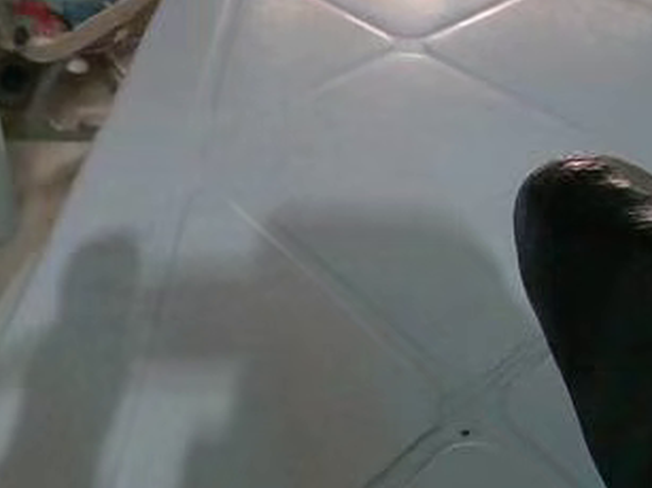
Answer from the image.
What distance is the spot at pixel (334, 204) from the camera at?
Approximately 22.9 cm.
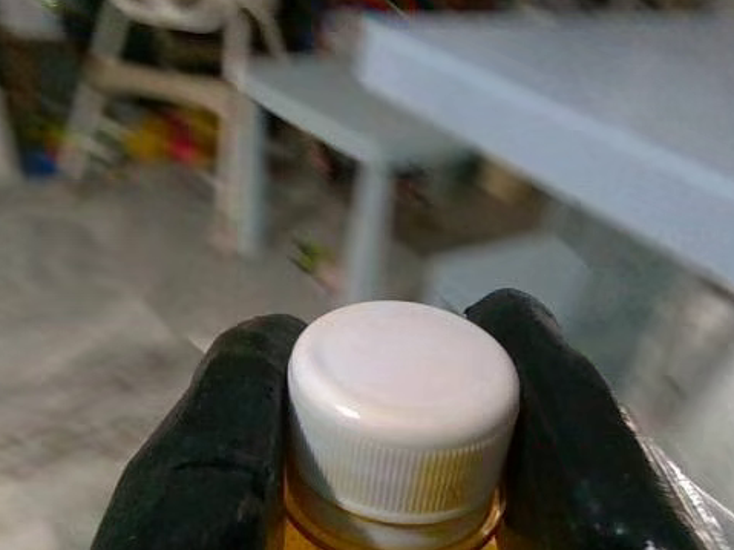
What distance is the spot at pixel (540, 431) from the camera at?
Approximately 6.8 cm.
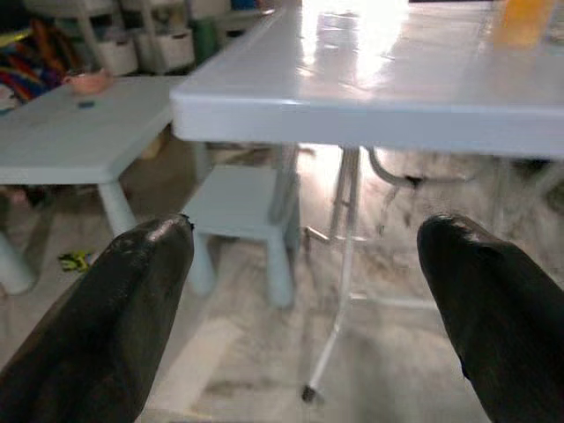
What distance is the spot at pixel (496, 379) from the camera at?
Approximately 7.0 cm.
